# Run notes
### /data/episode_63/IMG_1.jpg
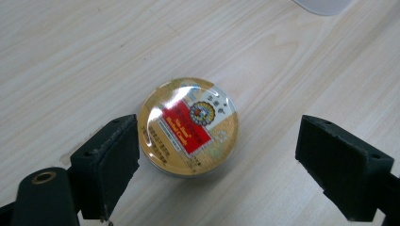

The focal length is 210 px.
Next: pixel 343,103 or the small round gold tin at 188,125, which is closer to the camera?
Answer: The small round gold tin at 188,125.
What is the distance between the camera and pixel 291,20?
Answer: 0.205 m.
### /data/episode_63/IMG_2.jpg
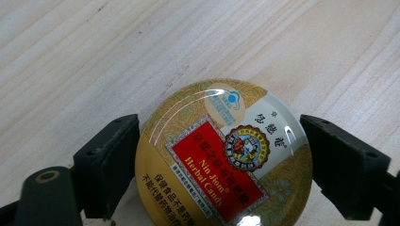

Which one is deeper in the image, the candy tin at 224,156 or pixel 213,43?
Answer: Pixel 213,43.
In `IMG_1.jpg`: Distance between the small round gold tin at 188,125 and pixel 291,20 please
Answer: 0.158 m.
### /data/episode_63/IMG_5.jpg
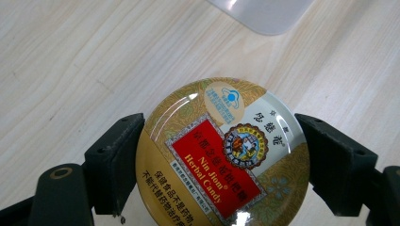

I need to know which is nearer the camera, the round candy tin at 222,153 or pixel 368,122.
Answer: The round candy tin at 222,153.
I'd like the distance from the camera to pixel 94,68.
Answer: 0.176 m.
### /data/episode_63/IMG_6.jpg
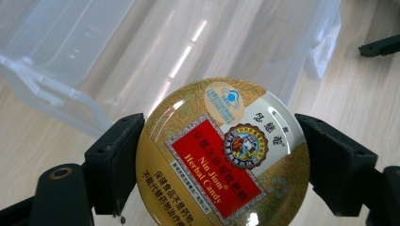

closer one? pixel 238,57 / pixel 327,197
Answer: Pixel 327,197.
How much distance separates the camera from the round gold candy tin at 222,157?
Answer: 0.075 m.
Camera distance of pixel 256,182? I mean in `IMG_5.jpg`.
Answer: 0.073 m.
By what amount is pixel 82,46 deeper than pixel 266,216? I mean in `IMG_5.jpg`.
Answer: 0.107 m.
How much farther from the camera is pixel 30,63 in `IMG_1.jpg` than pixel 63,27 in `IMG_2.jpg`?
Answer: 0.067 m.
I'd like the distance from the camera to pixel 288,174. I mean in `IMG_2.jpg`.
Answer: 0.080 m.
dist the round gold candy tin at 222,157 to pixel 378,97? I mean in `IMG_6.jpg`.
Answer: 0.264 m.
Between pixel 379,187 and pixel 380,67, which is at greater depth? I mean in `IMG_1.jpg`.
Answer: Pixel 380,67.
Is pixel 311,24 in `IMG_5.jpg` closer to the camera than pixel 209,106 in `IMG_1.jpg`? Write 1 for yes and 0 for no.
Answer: 0
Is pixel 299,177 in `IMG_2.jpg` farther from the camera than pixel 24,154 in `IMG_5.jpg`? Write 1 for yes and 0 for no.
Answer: 0
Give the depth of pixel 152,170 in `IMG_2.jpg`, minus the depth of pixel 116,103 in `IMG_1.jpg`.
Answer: -0.087 m.
